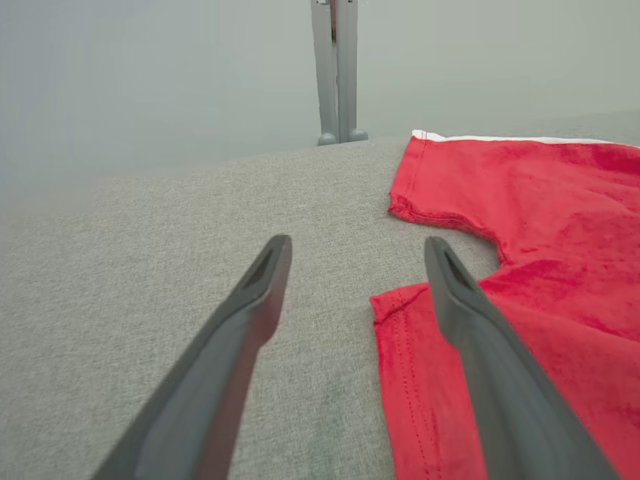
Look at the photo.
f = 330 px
> I'd like the distance from the camera to the shorts @ 588,267. [mm]
183 millimeters
> Tell me how far it is between the spot at pixel 638,74 and the shorts @ 588,267. [mm]
950 millimeters
> What is the distance between the camera and the spot at pixel 353,183 in mm?
289 millimeters
> Depth reading at the spot at pixel 298,17 in mm?
525 millimeters
> Depth-wise, the spot at pixel 329,18 or the spot at pixel 638,74: which comes first?
the spot at pixel 329,18
> Checking: how far is the spot at pixel 405,329 from my camera right now in mm?
167 millimeters
> Need depth of the spot at pixel 273,147 from the camera. [mm]
666 millimeters
